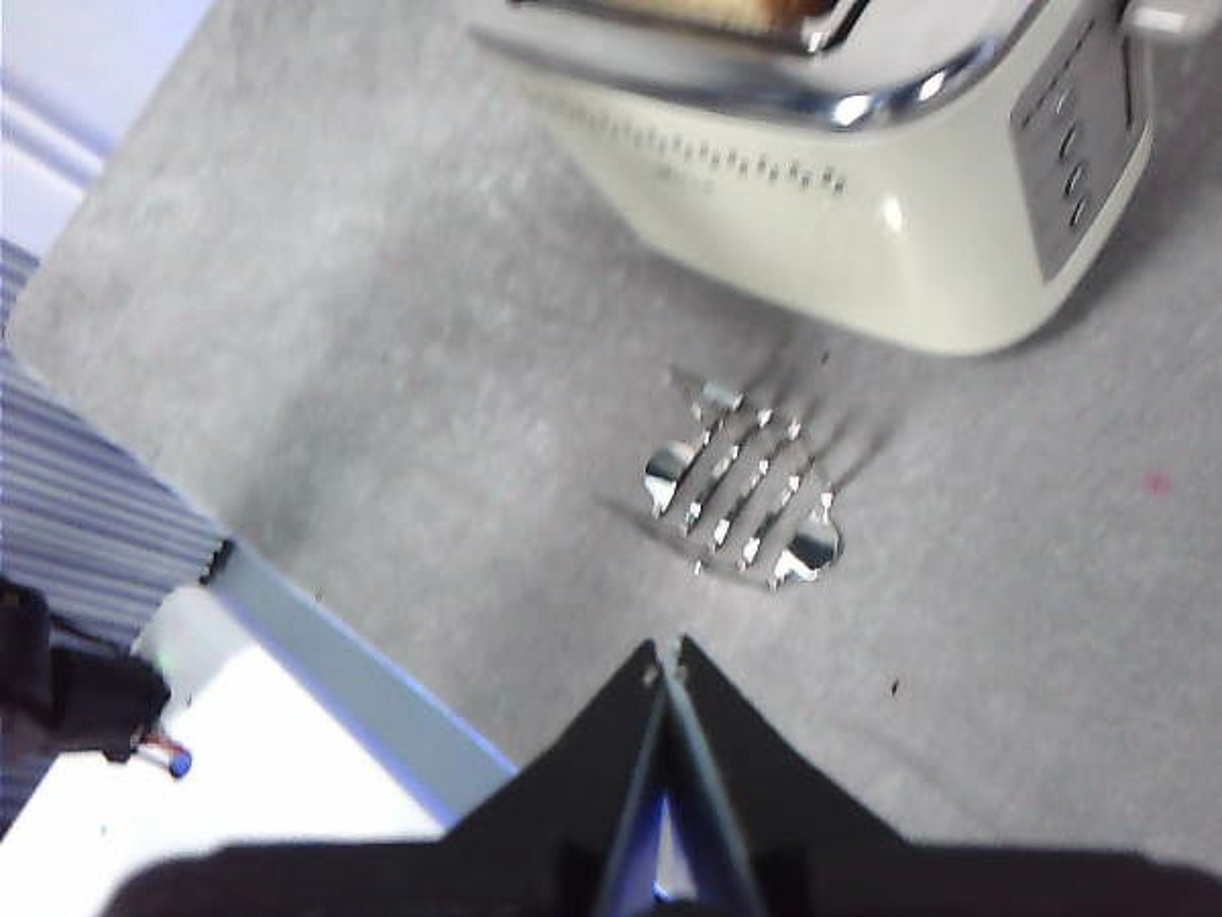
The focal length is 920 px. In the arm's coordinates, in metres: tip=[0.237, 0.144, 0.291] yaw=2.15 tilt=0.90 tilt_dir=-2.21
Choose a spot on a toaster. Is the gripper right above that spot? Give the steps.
Toaster: at (907, 172)
Spot straight below the gripper: (953, 857)
Gap right in the picture ≈ 0.030 m (measured in the arm's xy plane; from this camera angle, the point appears left of the landing spot)
Gap up in the picture ≈ 0.187 m
Picture right, in the arm's axes = (cos(yaw), sin(yaw)) = (cos(2.15), sin(2.15)) = (-0.547, 0.837)
Picture up, in the arm's axes = (-sin(yaw), cos(yaw)) = (-0.837, -0.547)
Move = gap right · picture right + gap up · picture up = 0.030 · (-0.547, 0.837) + 0.187 · (-0.837, -0.547) = (-0.173, -0.077) m
New position = tip + move = (0.237, 0.144) + (-0.173, -0.077) = (0.064, 0.067) m
Distance to move = √((-0.173)² + (-0.077)²) = 0.189 m
Lined up (within 0.02 m)? 0.189 ≥ 0.02, so no
